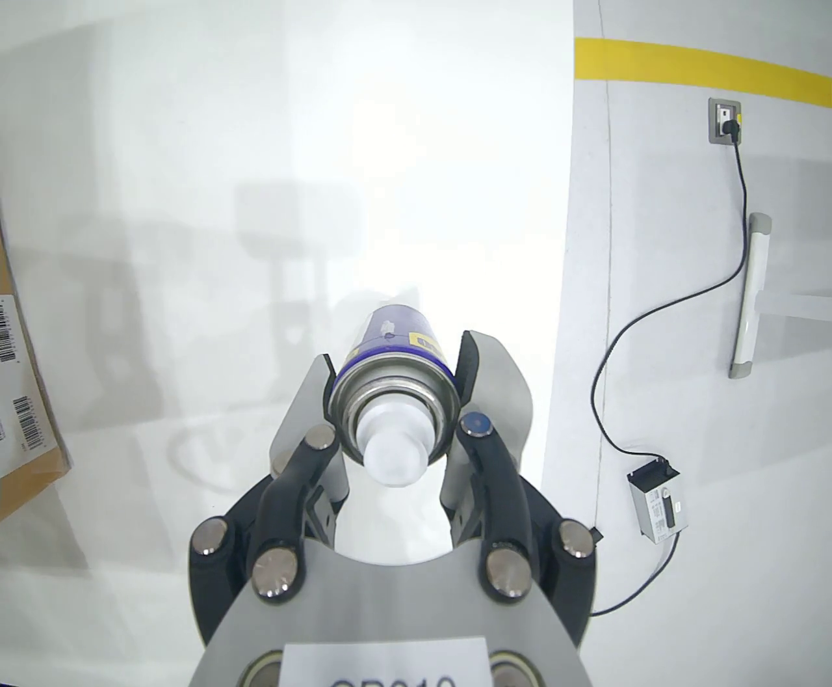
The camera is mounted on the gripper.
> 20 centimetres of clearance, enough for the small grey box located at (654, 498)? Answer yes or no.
yes
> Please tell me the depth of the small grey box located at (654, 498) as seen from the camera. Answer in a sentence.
The small grey box located at (654, 498) is at a depth of 0.905 metres.
